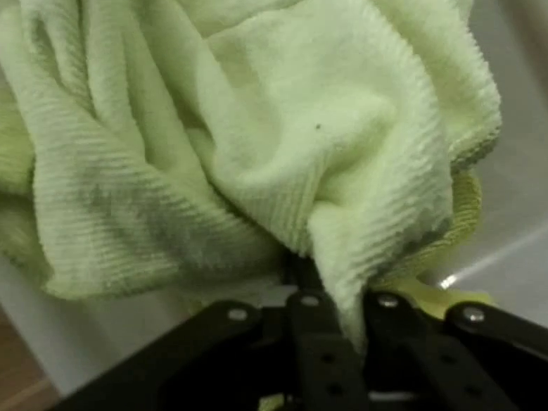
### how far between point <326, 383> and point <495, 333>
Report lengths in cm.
roughly 4.7 centimeters

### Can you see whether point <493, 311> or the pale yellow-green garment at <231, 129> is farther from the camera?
The pale yellow-green garment at <231, 129> sits farther back.

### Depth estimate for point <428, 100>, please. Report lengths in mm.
144 millimeters.

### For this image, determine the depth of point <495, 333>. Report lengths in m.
0.118 meters.

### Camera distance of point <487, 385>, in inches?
Around 3.7 inches.

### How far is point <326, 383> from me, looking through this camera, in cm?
9.1 centimeters or so.

